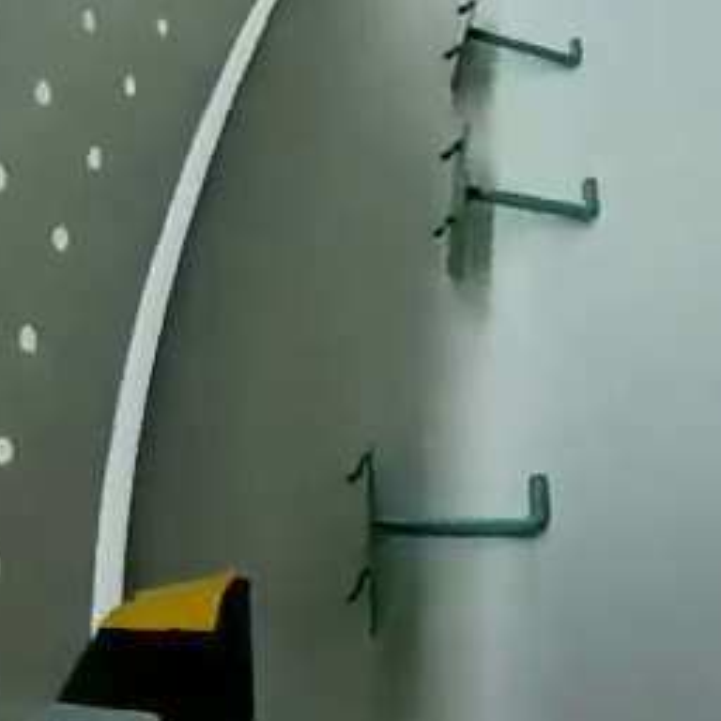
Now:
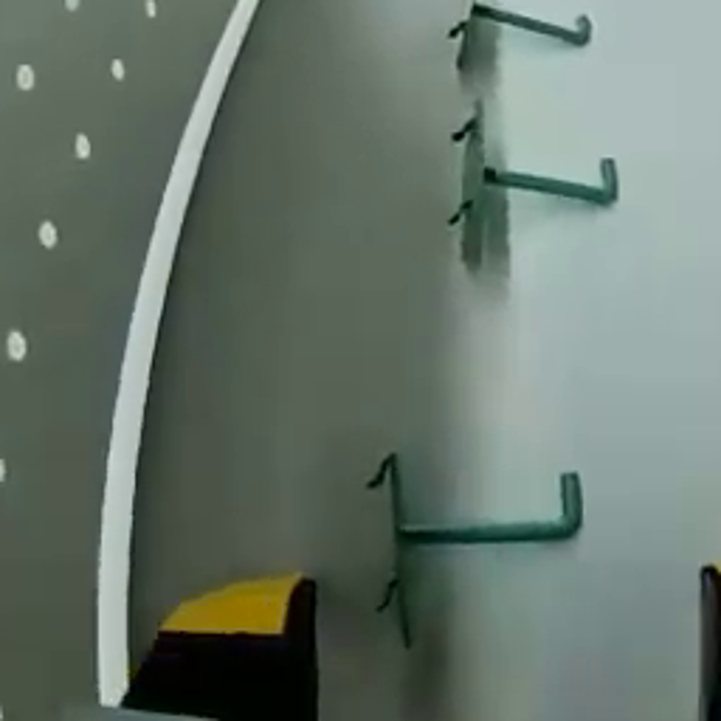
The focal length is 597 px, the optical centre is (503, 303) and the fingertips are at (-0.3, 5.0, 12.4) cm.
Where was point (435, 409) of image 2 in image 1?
[413, 411]
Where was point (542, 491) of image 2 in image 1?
[513, 490]
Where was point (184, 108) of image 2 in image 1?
[191, 125]
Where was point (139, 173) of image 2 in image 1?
[146, 186]
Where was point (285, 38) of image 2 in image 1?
[290, 59]
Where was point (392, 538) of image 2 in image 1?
[367, 529]
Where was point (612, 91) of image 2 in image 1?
[602, 111]
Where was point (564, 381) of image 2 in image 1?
[540, 388]
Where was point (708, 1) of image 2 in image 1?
[702, 24]
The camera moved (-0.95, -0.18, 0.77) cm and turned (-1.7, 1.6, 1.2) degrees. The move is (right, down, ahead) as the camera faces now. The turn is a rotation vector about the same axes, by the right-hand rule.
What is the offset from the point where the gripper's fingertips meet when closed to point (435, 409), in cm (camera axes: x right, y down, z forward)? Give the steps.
Same point in image 1: (413, 411)
Lens distortion: small
Without the rotation = (413, 411) rotated by (1.7, -1.6, -1.2) degrees = (398, 395)
Disparity in x = 398 - 435 = -37 px
Pixels from centre = 398 - 503 = -105 px
Depth = (focal length * move right - pixels from centre * move ahead) / disparity = (597 * (-0.95) - (-105) * 0.77) / (-37) = (-567.15 - (-80.85)) / (-37) = -486.3 / (-37) = 13.1 cm
Right of the camera = (x - centre x) * depth / focal length = (435 - 503) * 13.1 / 597 = -1.5 cm
Down from the camera = (y - centre y) * depth / focal length = (409 - 303) * 13.1 / 597 = 2.3 cm
From the fingertips = (right, down, depth) - fingertips = (-1.5, 2.3, 13.1) - (-0.3, 5.0, 12.4) = (-1.2, -2.7, 0.7) cm
Between the fingers? no
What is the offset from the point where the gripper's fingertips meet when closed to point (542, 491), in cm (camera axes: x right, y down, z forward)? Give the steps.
Same point in image 1: (513, 490)
Lens distortion: small
Without the rotation = (513, 490) rotated by (1.7, -1.6, -1.2) degrees = (500, 471)
Disparity in x = 500 - 542 = -42 px
Pixels from centre = 500 - 503 = -3 px
Depth = (focal length * move right - pixels from centre * move ahead) / disparity = (597 * (-0.95) - (-3) * 0.77) / (-42) = (-567.15 - (-2.31)) / (-42) = -564.84 / (-42) = 13.4 cm
Right of the camera = (x - centre x) * depth / focal length = (542 - 503) * 13.4 / 597 = 0.9 cm
Down from the camera = (y - centre y) * depth / focal length = (491 - 303) * 13.4 / 597 = 4.2 cm
From the fingertips = (right, down, depth) - fingertips = (0.9, 4.2, 13.4) - (-0.3, 5.0, 12.4) = (1.2, -0.8, 1.0) cm
Between the fingers? maybe
